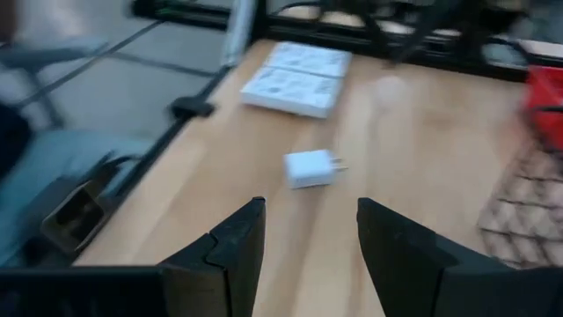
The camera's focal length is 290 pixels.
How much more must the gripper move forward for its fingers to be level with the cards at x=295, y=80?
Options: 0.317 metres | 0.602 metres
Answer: 0.317 metres
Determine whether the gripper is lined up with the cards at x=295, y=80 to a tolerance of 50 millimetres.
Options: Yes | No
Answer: Yes
